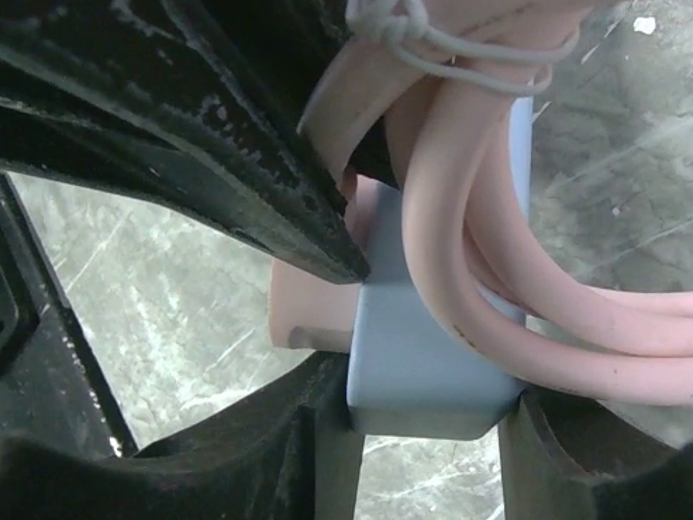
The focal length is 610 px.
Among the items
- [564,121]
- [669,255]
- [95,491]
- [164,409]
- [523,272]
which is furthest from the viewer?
[164,409]

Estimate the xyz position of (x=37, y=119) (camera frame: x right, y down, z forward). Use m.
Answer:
(-0.037, -0.017, 0.081)

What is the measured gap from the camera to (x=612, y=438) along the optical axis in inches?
2.87

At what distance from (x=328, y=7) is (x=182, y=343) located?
0.768 ft

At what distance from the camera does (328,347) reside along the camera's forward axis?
4.37 inches

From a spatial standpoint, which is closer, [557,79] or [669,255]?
[669,255]

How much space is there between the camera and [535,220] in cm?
18.8

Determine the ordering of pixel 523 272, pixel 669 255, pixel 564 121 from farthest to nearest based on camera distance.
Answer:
pixel 564 121
pixel 669 255
pixel 523 272

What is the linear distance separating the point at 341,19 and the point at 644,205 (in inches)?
5.38

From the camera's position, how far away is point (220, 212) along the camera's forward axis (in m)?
0.09

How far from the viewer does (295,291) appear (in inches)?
4.15

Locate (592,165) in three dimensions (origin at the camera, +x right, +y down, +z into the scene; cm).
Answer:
(7.6, -2.9, 18.0)

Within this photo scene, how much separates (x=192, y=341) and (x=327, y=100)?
0.23 meters

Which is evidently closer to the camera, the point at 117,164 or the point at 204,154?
the point at 204,154

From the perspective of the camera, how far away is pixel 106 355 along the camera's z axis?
1.011 feet

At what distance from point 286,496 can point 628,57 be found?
0.546 ft

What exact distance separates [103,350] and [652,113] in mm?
261

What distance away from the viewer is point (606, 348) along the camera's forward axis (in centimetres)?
8.7

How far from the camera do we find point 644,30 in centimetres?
17.7

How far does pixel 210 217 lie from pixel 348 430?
1.99 inches

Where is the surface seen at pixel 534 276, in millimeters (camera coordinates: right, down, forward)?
(26, 2, 80)

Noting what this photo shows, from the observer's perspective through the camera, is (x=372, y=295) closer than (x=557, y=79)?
Yes

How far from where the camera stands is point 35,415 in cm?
32.9
